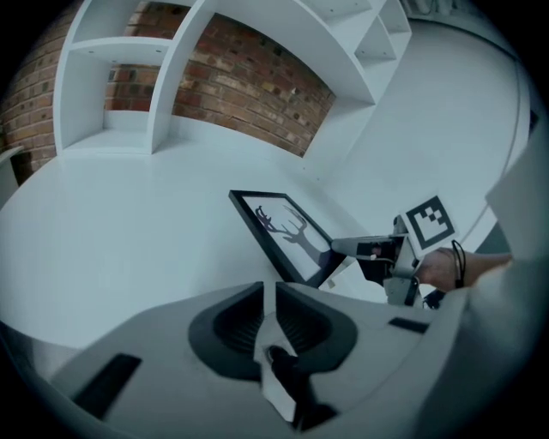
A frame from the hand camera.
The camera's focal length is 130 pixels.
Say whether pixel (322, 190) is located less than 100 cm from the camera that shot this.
Yes.
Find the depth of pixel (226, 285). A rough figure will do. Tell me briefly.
12 cm.
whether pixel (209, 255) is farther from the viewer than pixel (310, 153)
No.
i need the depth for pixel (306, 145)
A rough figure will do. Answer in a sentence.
The depth is 78 cm.
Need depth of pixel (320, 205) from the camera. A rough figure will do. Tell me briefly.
43 cm from the camera.
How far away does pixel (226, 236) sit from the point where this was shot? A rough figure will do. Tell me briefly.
16 cm or so.
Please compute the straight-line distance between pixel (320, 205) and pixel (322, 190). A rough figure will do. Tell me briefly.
About 24 cm, straight-line.
